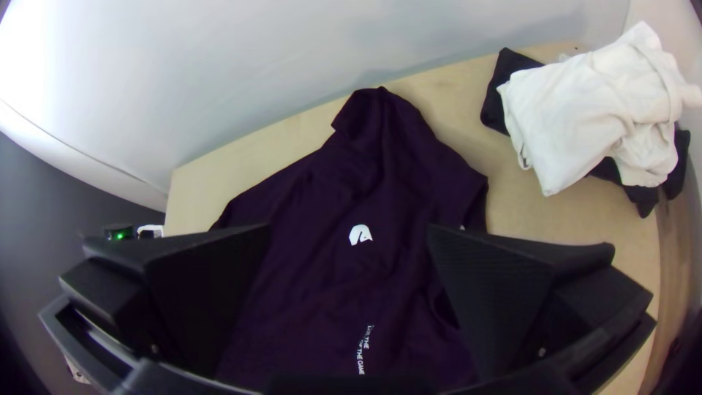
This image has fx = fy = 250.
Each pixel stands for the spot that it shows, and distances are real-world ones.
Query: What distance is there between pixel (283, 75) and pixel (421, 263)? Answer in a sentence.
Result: A straight line from pixel (283, 75) to pixel (421, 263) would be 0.423 metres long.
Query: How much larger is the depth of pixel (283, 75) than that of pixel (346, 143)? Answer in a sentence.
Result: Measured from the camera, pixel (283, 75) sits behind pixel (346, 143) by 0.068 metres.
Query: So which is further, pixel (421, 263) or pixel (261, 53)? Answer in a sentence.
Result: In this photo, of pixel (421, 263) and pixel (261, 53), the more distant one is pixel (261, 53).
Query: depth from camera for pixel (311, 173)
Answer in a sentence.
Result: From the viewpoint of this photo, pixel (311, 173) is 0.426 metres away.
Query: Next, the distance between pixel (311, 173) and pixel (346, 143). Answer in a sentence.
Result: Pixel (346, 143) lies at a distance from pixel (311, 173) of about 0.080 metres.
